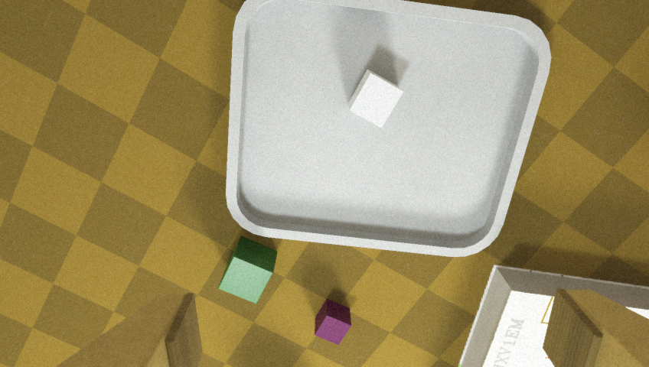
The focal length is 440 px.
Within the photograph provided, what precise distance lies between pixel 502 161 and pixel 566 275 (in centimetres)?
11.3

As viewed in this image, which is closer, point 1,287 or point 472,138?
point 472,138

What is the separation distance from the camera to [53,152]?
0.301 m

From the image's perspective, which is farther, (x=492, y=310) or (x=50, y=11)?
(x=492, y=310)

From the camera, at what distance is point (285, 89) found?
282mm

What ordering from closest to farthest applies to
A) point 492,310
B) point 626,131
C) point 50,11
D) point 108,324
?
point 50,11 < point 626,131 < point 492,310 < point 108,324

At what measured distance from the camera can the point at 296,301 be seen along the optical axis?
34.6 centimetres

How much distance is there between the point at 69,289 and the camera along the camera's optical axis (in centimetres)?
34.1

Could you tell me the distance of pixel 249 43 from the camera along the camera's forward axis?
0.272 metres

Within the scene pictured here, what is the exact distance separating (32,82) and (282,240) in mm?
196

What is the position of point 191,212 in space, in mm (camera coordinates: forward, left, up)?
(317, 97, -21)

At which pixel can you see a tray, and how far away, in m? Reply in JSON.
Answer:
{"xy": [359, 165], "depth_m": 0.301}

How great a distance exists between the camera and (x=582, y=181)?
309 millimetres

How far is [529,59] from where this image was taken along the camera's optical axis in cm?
27.6

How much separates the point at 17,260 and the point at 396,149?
0.296 m

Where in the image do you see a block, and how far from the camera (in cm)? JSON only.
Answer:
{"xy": [374, 99], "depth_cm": 26.4}

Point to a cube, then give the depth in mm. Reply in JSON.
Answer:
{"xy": [249, 270], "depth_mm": 301}

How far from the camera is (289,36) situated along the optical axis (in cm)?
27.0

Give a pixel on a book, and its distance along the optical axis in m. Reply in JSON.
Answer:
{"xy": [526, 314], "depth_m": 0.309}

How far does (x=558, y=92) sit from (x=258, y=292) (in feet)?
0.797

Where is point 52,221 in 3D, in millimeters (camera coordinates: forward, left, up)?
(320, 199, -28)
